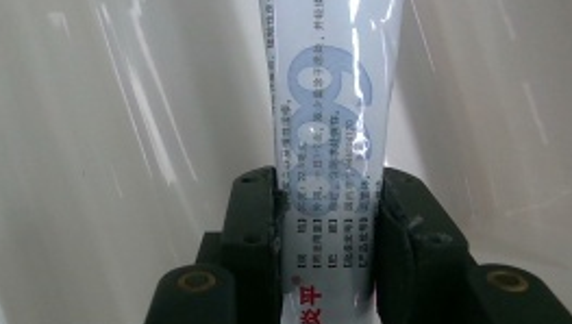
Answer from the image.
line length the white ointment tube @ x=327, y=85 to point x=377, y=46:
1.1 cm
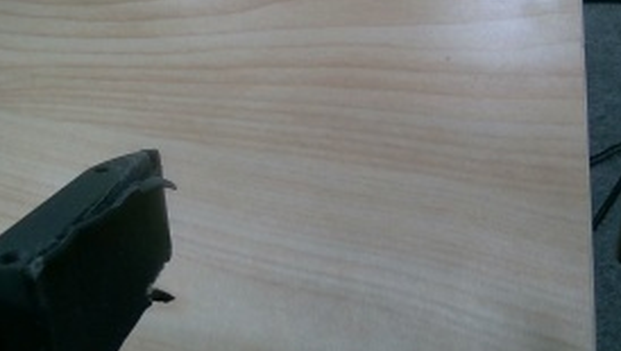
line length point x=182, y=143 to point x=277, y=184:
3.6 cm
